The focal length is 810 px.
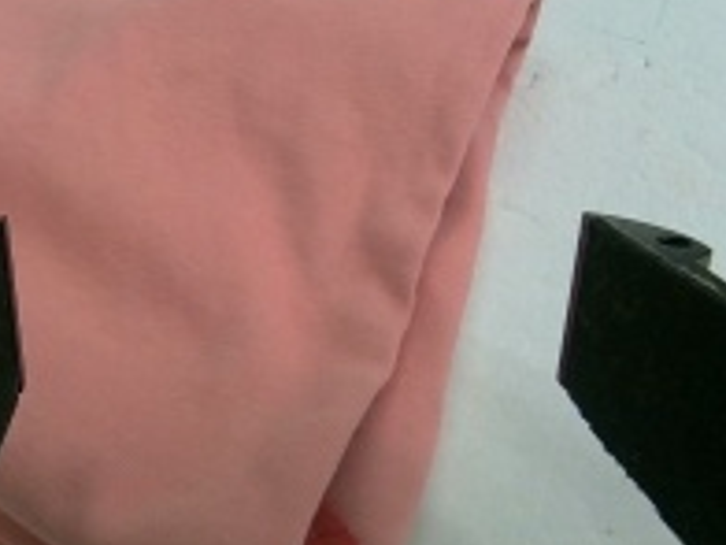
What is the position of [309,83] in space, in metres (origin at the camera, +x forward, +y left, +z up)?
(0.161, 0.011, 0.038)

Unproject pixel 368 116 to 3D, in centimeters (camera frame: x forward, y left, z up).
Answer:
(15.9, 0.0, 3.0)

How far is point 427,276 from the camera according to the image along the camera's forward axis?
0.154 m

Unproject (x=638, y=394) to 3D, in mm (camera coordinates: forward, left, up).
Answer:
(93, -29, -13)

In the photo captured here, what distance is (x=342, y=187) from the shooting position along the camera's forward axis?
6.01 inches

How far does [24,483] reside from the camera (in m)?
0.113

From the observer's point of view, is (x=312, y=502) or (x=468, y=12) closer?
(x=312, y=502)

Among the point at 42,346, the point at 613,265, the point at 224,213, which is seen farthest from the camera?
the point at 224,213

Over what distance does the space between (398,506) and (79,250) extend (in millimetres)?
69

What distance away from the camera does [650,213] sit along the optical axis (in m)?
0.181

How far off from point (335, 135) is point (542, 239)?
4.8cm

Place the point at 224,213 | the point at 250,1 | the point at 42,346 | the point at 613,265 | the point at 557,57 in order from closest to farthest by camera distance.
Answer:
the point at 613,265 < the point at 42,346 < the point at 224,213 < the point at 250,1 < the point at 557,57

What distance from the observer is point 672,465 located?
89 millimetres

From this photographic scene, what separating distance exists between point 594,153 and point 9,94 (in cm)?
12.7

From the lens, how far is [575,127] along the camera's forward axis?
19.5 cm

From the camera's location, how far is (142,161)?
0.486ft

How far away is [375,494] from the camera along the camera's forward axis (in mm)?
127

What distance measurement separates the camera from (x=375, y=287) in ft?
0.461

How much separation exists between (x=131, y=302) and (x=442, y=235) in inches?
2.44

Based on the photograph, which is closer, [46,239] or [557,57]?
[46,239]

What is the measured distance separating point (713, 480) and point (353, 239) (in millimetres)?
76

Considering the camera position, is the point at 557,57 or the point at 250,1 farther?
the point at 557,57
